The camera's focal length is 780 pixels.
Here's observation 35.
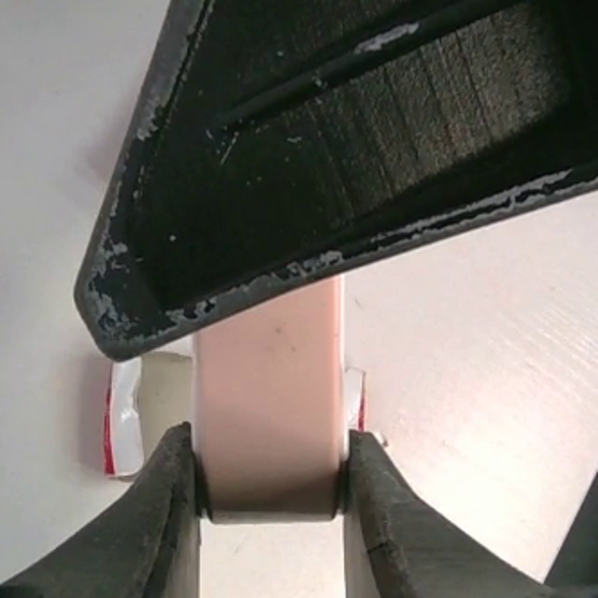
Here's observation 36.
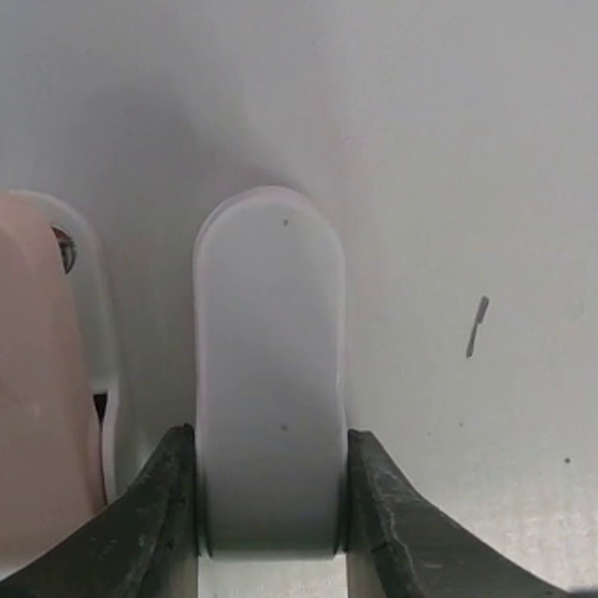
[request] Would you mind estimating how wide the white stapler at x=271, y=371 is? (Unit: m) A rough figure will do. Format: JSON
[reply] {"result_m": 0.02}
